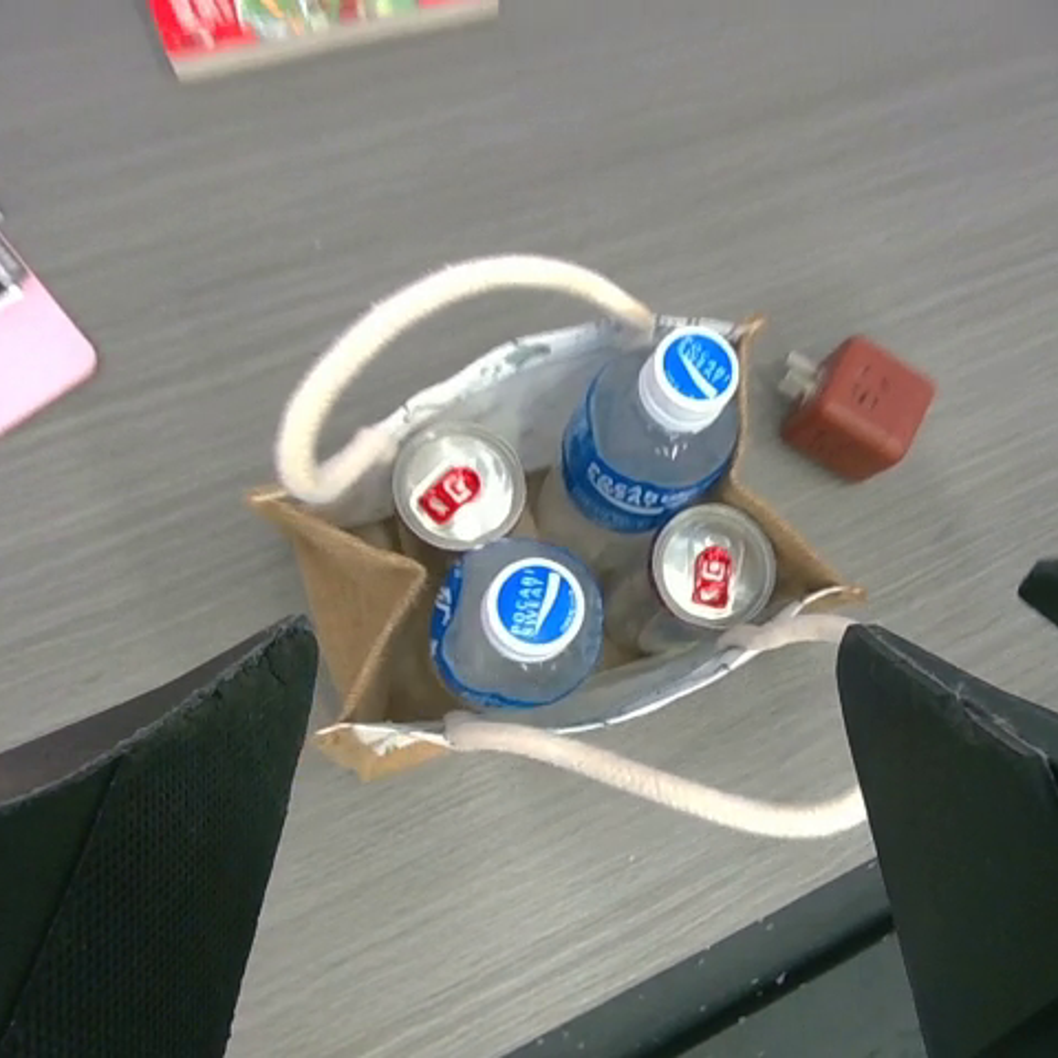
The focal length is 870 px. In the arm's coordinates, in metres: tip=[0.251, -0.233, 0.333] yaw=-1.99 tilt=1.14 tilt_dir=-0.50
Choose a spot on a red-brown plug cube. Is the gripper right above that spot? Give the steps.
Red-brown plug cube: at (858, 406)
Where the gripper would land: (511, 696)
Gap right in the image ≈ 0.191 m
Gap up in the image ≈ 0.162 m
Image right, in the arm's axes = (cos(yaw), sin(yaw)) = (cos(-1.99), sin(-1.99)) = (-0.407, -0.913)
Image up, in the arm's axes = (-sin(yaw), cos(yaw)) = (0.913, -0.407)
Move = gap right × image right + gap up × image up = 0.191 × (-0.407, -0.913) + 0.162 × (0.913, -0.407) = (0.070, -0.240) m
New position = tip + move = (0.251, -0.233) + (0.070, -0.240) = (0.321, -0.473) m
Distance to move = √(0.070² + (-0.240)²) = 0.250 m
Lined up (within 0.02 m)? 0.250 ≥ 0.02, so no
